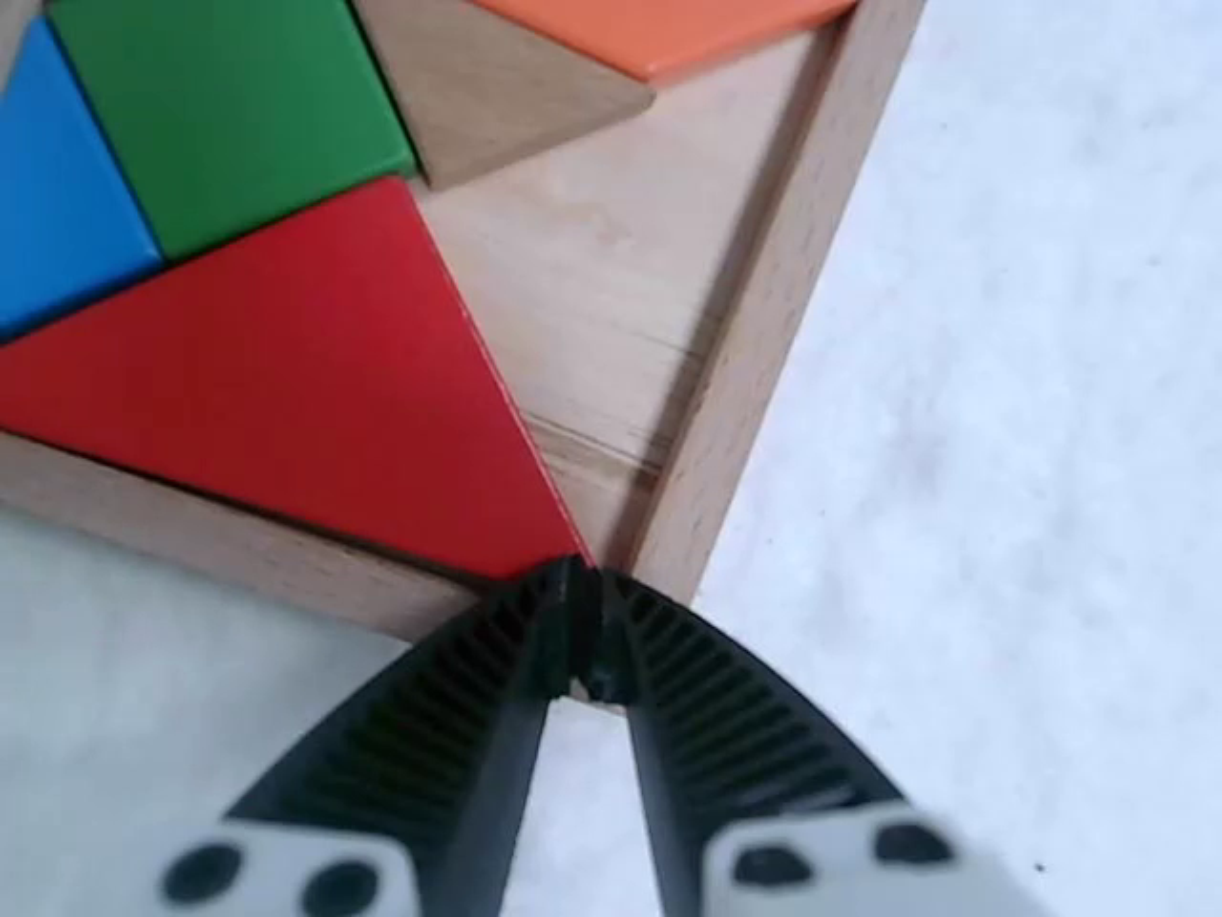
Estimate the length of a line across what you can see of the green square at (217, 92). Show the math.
True size ≈ 3.7 cm
Edges: (108, 133), (362, 40)
Size in pixels = √((362 − 108)² + (133 − 40)²) = 270 px
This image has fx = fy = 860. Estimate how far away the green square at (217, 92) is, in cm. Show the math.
Distance = focal length × true size / size in pixels = 860 × 3.7 / 270 = 11.8 cm
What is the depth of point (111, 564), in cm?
12.7
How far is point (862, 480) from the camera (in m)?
0.143
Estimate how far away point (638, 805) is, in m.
0.139
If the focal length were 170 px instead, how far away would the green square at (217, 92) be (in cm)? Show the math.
Distance = focal length × true size / size in pixels = 170 × 3.7 / 270 = 2.3 cm
